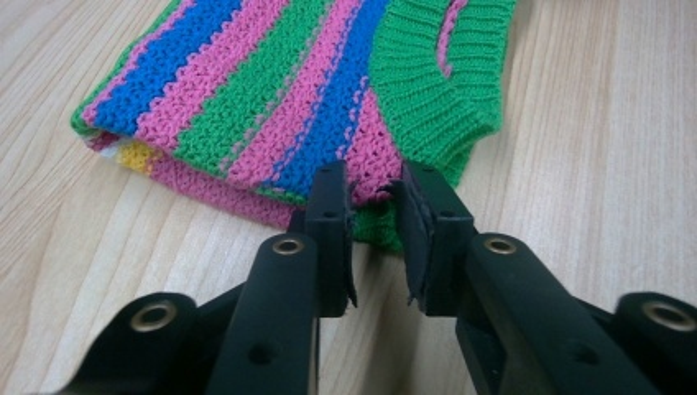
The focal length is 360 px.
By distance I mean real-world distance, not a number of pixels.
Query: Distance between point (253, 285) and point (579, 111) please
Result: 13.3 centimeters.
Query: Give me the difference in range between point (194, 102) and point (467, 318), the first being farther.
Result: 4.7 centimeters.
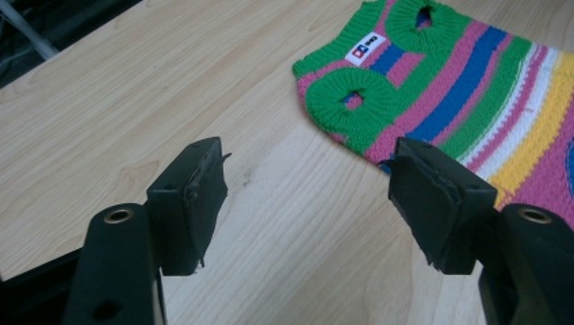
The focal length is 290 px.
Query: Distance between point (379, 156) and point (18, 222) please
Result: 24.9 centimeters.
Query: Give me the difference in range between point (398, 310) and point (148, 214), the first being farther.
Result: 7.8 centimeters.
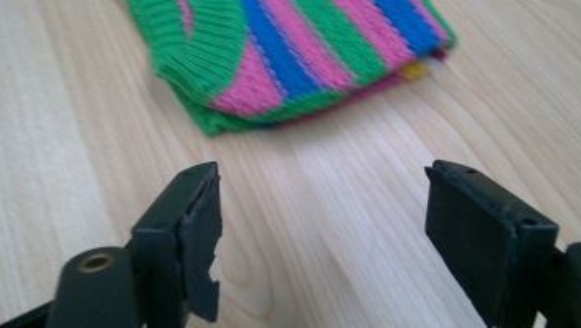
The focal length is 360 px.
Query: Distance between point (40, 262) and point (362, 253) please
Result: 12.2 centimeters.
